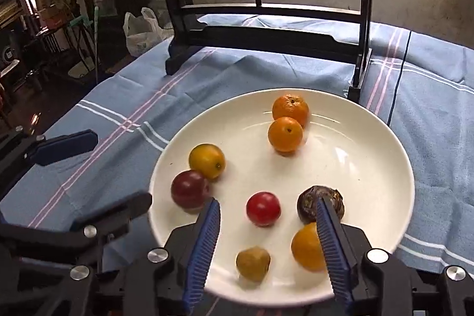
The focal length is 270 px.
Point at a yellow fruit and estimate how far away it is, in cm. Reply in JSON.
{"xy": [206, 158], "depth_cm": 26.3}
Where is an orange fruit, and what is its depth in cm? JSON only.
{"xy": [285, 132], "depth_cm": 28.5}
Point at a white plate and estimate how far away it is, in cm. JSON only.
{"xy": [349, 152], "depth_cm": 29.0}
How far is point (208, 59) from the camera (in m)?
0.490
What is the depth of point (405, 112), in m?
0.340
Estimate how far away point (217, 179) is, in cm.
28.4
